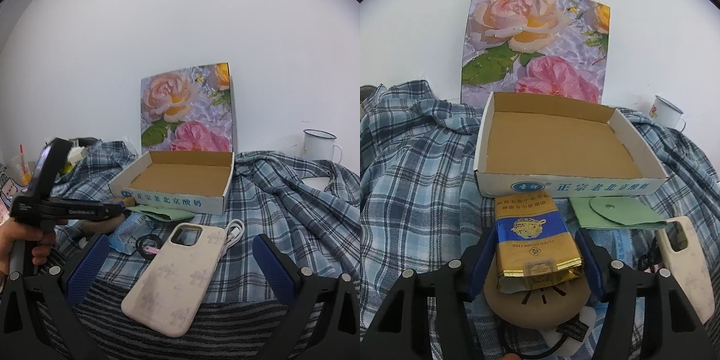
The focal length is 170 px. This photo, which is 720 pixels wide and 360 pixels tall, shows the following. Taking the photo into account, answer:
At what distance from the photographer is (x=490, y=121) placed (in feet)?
0.775

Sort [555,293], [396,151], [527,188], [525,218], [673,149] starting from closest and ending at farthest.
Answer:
1. [555,293]
2. [525,218]
3. [527,188]
4. [396,151]
5. [673,149]

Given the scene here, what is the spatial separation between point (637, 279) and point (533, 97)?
0.932 ft

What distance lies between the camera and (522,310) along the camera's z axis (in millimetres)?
83

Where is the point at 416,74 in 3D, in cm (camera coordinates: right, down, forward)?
(-30.7, -27.0, 28.2)

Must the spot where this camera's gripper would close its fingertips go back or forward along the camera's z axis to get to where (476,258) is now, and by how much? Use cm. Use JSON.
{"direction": "back", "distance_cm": 5.0}

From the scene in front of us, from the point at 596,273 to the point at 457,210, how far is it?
141mm

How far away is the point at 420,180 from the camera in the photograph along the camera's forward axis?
0.555 feet

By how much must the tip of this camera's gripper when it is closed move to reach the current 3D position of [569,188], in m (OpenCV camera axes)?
(0.033, -0.031, 0.039)

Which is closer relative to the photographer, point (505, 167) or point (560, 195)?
point (560, 195)

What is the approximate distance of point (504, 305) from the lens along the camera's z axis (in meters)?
0.086

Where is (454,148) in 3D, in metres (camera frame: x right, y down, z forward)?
(-0.119, -0.045, 0.214)

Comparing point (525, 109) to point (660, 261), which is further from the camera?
point (525, 109)

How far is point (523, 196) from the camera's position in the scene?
15.3cm

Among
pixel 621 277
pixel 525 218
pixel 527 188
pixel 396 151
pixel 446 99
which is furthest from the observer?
pixel 446 99

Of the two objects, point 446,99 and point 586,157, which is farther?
point 446,99

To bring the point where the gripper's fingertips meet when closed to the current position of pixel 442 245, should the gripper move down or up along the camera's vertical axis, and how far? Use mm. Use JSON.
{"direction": "down", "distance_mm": 19}

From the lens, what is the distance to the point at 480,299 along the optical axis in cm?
9.4

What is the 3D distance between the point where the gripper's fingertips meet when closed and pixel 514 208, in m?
0.025

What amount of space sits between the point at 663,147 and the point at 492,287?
0.375 m

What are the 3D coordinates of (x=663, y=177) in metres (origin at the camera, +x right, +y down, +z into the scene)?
(0.175, -0.006, 0.193)

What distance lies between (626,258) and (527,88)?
0.322 m

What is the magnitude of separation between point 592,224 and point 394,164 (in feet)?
0.782

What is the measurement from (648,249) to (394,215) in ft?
0.916

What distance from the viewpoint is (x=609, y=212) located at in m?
0.149

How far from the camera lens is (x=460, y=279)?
6.4 cm

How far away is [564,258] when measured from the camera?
0.093 metres
